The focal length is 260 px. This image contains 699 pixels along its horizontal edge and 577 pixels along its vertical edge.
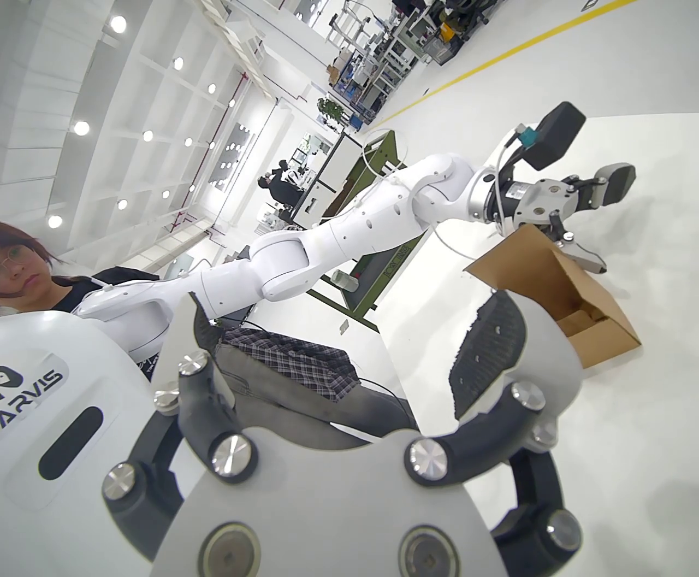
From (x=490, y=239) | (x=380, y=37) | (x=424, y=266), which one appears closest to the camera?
(x=490, y=239)

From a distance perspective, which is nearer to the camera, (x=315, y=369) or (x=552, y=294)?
(x=552, y=294)

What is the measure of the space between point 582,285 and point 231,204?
6.390 m

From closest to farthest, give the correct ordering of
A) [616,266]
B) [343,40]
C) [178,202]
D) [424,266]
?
[616,266] < [424,266] < [343,40] < [178,202]

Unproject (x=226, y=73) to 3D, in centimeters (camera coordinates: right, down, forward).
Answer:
(-224.7, -424.2, 515.4)

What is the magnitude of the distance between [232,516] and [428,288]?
623 millimetres

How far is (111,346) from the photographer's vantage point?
312mm

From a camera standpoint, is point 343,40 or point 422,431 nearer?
point 422,431

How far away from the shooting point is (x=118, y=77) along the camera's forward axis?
331.2cm

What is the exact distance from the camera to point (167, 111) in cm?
439.9

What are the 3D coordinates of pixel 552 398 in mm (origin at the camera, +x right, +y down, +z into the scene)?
(60, 33, 68)

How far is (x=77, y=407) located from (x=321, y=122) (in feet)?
20.631

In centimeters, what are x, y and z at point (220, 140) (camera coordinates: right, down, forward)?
(-253.7, -303.5, 559.9)

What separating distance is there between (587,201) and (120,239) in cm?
634.1

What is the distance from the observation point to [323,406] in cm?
77.6

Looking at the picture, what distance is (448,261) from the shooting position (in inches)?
23.70

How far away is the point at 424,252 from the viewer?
2.346 feet

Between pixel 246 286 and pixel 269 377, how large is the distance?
0.375 metres

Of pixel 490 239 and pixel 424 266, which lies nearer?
pixel 490 239

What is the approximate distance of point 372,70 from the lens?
4.516 meters

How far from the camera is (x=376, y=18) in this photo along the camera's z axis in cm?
404.8

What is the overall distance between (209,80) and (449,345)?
6564 mm

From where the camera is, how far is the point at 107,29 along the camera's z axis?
2.879m
